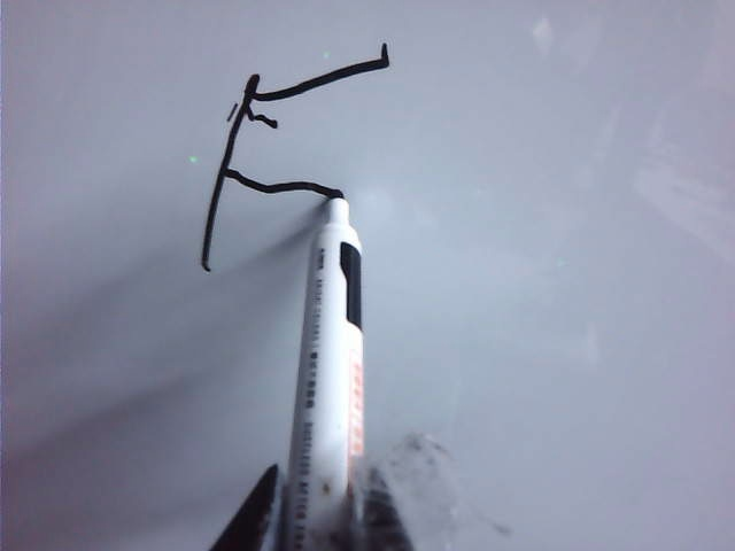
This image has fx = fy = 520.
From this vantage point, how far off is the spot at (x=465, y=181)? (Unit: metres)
0.163
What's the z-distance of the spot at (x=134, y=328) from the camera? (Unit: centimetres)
20.5
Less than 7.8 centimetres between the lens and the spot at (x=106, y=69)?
No.
